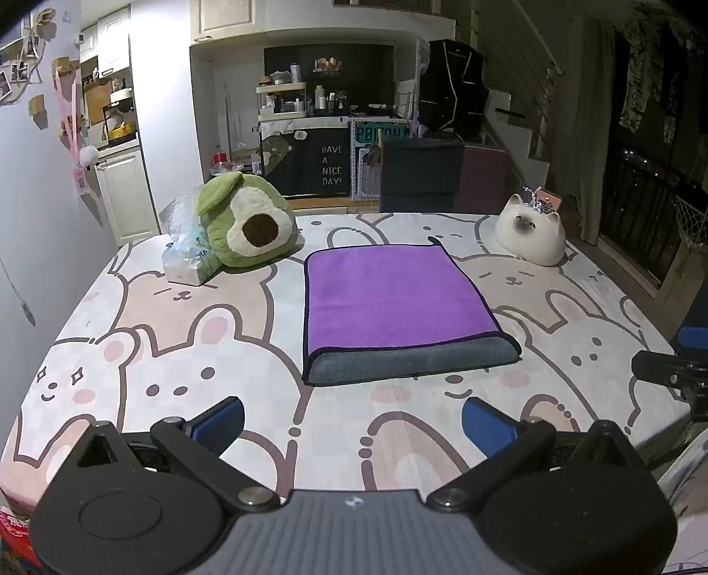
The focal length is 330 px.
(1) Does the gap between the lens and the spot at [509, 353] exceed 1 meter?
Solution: no
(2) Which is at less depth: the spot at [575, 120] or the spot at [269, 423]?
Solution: the spot at [269, 423]
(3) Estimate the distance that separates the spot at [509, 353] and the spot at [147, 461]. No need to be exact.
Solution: about 0.4 meters
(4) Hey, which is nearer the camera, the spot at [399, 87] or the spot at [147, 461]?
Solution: the spot at [147, 461]
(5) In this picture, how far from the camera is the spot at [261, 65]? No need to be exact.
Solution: about 1.8 meters
